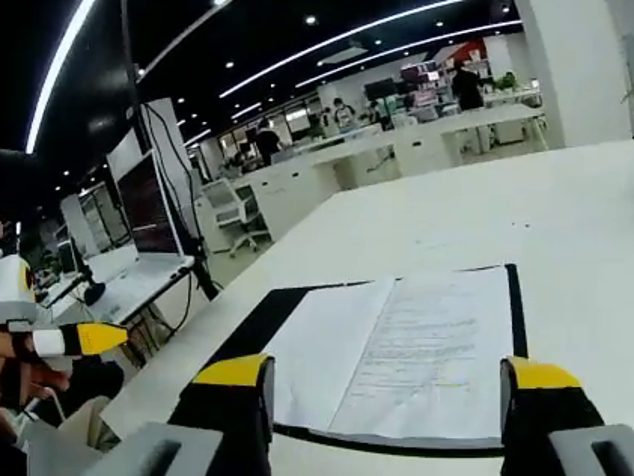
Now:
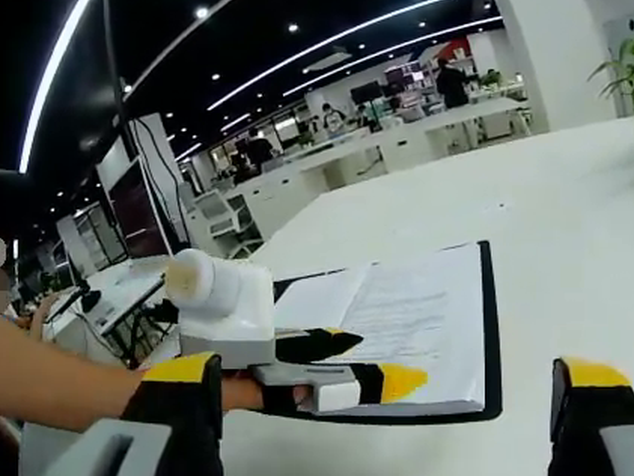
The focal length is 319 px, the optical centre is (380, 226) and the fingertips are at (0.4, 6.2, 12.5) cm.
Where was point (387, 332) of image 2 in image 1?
[417, 358]
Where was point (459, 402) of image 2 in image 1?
[492, 438]
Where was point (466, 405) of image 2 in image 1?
[497, 441]
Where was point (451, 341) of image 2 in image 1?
[482, 373]
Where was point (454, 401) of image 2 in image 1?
[488, 437]
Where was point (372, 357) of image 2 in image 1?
[403, 385]
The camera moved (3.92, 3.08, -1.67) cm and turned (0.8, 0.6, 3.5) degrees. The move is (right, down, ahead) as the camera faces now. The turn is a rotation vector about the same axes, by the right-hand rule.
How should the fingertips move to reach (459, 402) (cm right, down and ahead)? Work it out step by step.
Match in image 1: (492, 438)
Lens distortion: too large to triangulate
Depth by eye: about 23.6 cm
Right of the camera: about 6.7 cm
Down from the camera: about 15.0 cm
From the fingertips = (right, down, depth) - fingertips = (6.7, 15.0, 23.6) - (0.4, 6.2, 12.5) = (6.3, 8.8, 11.1) cm
Between the fingers? no
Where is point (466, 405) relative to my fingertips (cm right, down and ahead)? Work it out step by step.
Match in image 1: (497, 441)
Lens distortion: too large to triangulate
Depth by eye: about 23.4 cm
Right of the camera: about 7.3 cm
Down from the camera: about 15.3 cm
From the fingertips = (right, down, depth) - fingertips = (7.3, 15.3, 23.4) - (0.4, 6.2, 12.5) = (6.9, 9.1, 10.9) cm
Between the fingers? no
